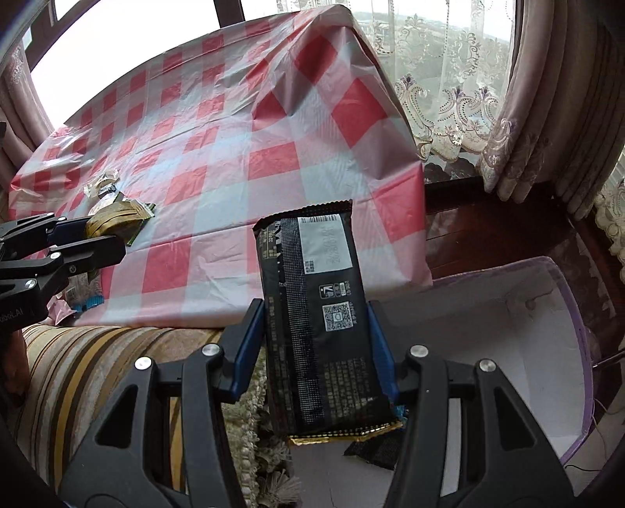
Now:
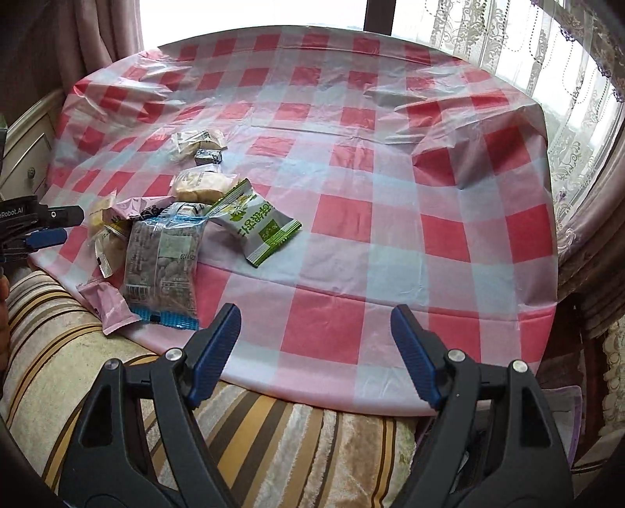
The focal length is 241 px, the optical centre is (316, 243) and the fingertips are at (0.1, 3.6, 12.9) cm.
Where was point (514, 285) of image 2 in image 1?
[359, 167]
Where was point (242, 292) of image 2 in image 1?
[122, 266]
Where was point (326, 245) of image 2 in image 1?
[171, 210]
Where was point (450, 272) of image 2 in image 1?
[274, 185]
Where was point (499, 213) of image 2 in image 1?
[325, 114]
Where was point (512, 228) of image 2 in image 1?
[339, 118]
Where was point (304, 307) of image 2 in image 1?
[154, 258]
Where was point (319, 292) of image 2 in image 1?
[162, 244]
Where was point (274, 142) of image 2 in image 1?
[148, 158]
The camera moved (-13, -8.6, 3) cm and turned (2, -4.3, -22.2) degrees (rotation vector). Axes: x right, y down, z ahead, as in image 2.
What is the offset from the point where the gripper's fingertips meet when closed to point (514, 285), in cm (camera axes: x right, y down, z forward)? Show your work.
Same point in image 1: (359, 167)
Lens distortion: too large to triangulate
Estimated depth: about 18.8 cm
Right of the camera: about 21.0 cm
Down from the camera: about 4.5 cm
Offset = (right, down, depth) - fingertips = (21.0, 4.5, 18.8) - (0.1, 3.6, 12.9) = (20.9, 0.9, 5.9) cm
Between the fingers? no
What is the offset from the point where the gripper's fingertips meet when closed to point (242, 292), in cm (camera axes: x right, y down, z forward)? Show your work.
Same point in image 1: (122, 266)
Lens distortion: too large to triangulate
Estimated depth: about 18.3 cm
Right of the camera: about -5.9 cm
Down from the camera: about 3.9 cm
Offset = (right, down, depth) - fingertips = (-5.9, 3.9, 18.3) - (0.1, 3.6, 12.9) = (-6.0, 0.3, 5.4) cm
Between the fingers? no
